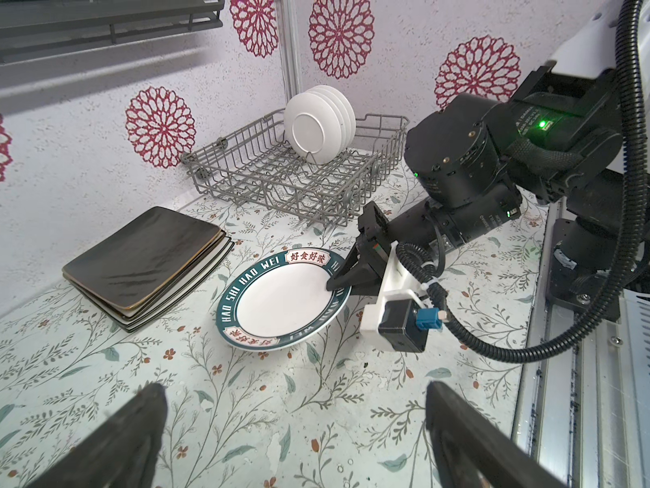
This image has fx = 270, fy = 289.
> Tell me the distance between the point at (174, 81) and the point at (395, 454). Answer in m.
Close to 0.775 meters.
> the depth at the point at (582, 229) (m)?
Around 0.418 meters.
> What's the z-distance of the point at (620, 380) from the camera (m)?
0.330 meters.
> Determine the distance from the point at (368, 194) to the point at (141, 329). Answer in m.
About 0.506 meters, straight-line.
> What's the distance between the point at (620, 380) and the point at (582, 229) (m)?
approx 0.183 meters
